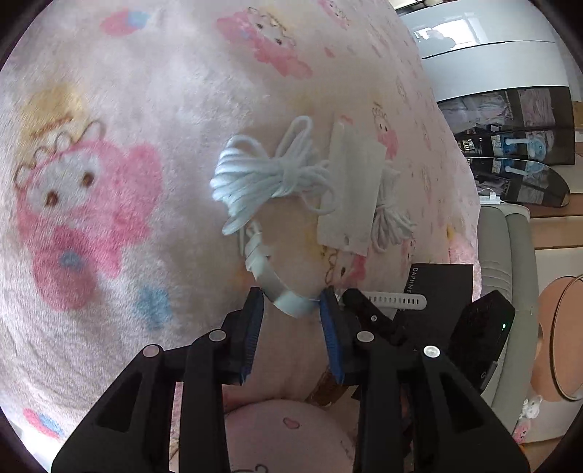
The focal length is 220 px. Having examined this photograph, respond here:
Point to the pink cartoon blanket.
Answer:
(109,109)

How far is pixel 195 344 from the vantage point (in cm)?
7.1

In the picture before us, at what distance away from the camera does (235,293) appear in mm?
117

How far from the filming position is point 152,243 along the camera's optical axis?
0.09 m

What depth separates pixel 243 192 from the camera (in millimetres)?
114

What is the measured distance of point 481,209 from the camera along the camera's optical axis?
1.10 meters

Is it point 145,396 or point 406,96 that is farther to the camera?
point 406,96

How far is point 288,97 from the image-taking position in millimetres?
139

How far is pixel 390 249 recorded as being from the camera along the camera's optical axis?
0.810 ft

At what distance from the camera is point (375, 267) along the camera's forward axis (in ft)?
0.73

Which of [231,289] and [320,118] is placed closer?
[231,289]

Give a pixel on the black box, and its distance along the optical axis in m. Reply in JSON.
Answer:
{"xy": [437, 287], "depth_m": 0.275}

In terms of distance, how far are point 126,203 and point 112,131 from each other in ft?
0.12

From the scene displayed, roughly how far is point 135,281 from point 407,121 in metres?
0.46

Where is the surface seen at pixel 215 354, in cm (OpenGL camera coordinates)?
(-2.7, -4.2, -7.0)

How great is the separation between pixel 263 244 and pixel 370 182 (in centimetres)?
14.0

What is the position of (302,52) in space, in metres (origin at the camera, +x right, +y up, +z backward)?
(0.011, 0.167, -0.151)

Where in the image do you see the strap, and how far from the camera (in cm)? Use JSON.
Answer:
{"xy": [288, 302], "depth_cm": 12.7}

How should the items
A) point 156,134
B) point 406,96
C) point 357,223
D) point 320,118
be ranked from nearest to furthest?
point 156,134
point 320,118
point 357,223
point 406,96

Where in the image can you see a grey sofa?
(510, 255)

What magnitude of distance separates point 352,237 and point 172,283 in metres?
0.15
